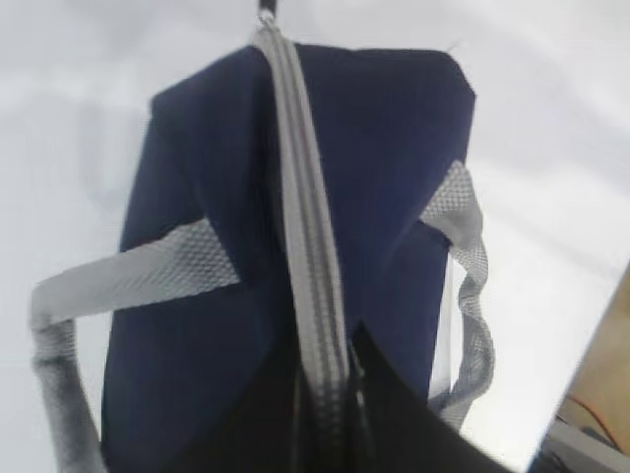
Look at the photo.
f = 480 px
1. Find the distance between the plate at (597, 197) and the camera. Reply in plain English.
I'd need a view that shows the plate, and this one doesn't.
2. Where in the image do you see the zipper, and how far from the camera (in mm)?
(329, 393), 94 millimetres
